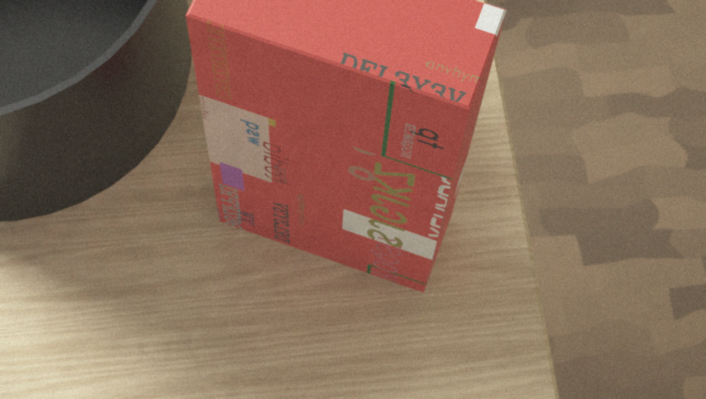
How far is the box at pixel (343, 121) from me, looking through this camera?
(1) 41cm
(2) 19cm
1
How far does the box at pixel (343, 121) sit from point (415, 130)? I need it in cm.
3cm
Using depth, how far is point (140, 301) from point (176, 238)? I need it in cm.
3cm
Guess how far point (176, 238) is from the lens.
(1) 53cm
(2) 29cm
1
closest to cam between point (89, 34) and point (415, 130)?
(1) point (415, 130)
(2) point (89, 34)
1
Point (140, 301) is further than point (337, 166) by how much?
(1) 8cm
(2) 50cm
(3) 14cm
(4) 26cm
1
